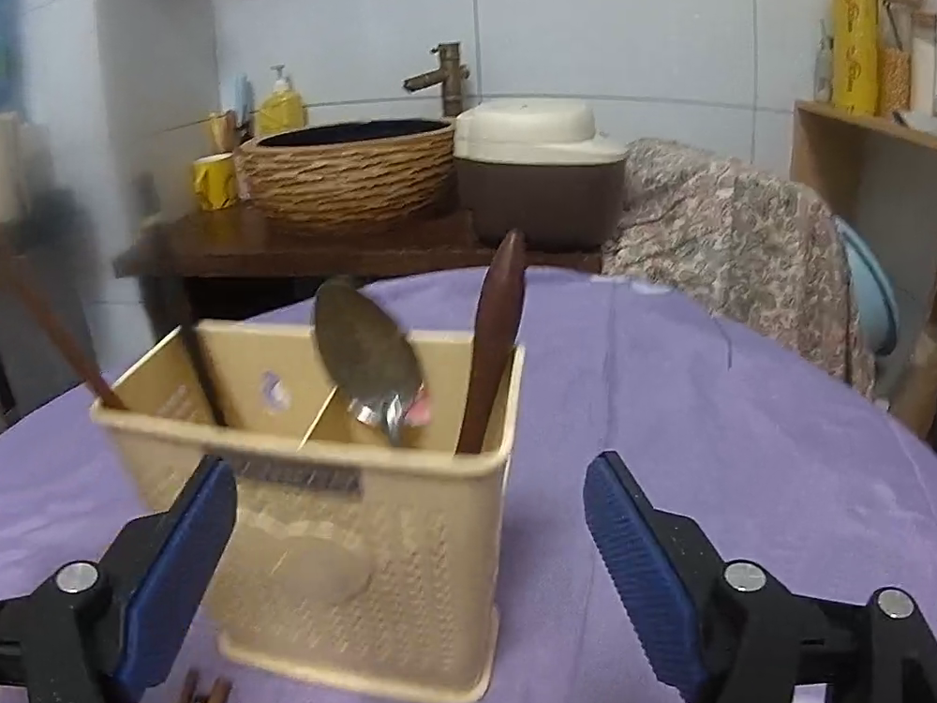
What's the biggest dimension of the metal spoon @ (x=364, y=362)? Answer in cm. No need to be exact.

7 centimeters

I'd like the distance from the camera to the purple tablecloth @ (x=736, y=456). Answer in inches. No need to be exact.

13 inches

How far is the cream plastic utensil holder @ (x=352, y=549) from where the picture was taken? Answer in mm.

169 millimeters

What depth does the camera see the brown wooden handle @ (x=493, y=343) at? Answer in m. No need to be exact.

0.19 meters

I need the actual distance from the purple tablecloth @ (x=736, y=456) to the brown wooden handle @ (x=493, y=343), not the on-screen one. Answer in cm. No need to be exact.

25 centimeters

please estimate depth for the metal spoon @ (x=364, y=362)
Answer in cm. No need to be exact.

21 centimeters

